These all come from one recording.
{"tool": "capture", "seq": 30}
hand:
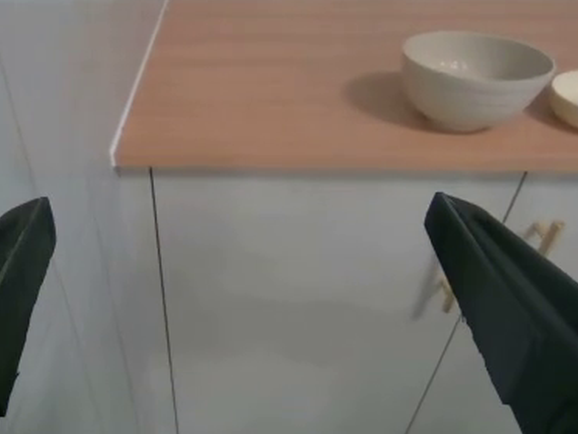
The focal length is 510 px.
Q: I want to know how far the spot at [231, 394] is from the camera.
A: around 68.4 cm
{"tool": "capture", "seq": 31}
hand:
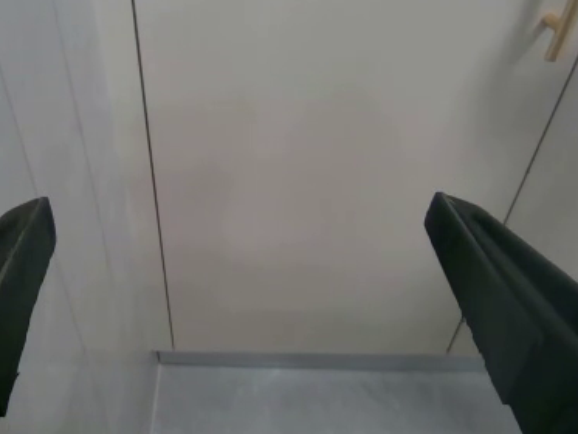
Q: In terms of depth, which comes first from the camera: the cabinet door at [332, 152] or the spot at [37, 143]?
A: the spot at [37, 143]
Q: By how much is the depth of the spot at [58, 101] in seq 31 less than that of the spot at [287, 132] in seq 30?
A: 15.7 cm
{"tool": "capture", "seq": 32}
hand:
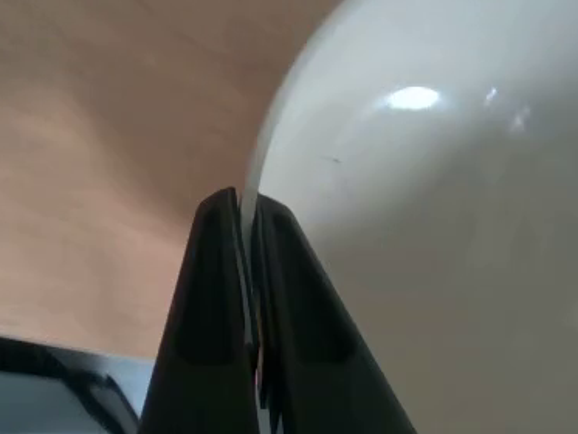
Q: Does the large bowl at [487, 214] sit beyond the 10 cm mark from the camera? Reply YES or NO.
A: YES
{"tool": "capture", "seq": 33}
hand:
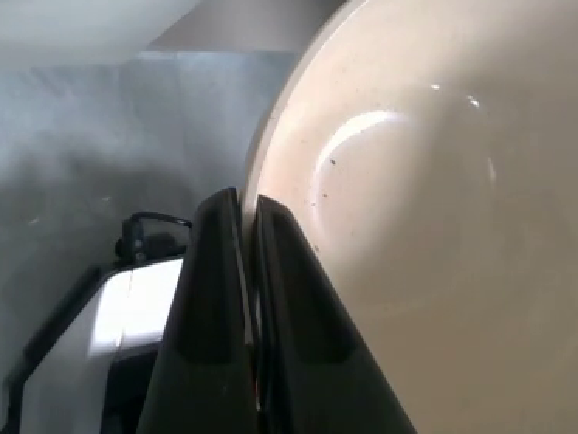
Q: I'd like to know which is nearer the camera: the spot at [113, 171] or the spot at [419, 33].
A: the spot at [419, 33]
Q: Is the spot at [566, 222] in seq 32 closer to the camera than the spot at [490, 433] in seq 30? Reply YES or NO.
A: YES
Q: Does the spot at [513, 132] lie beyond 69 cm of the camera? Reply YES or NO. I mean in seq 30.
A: NO
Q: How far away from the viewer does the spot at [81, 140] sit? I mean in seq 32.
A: around 12.4 cm
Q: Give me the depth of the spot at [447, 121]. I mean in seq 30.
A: around 52.9 cm
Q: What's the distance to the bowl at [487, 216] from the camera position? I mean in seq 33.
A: around 20.3 cm
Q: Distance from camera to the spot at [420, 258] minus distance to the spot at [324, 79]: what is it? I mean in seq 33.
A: around 4.0 cm
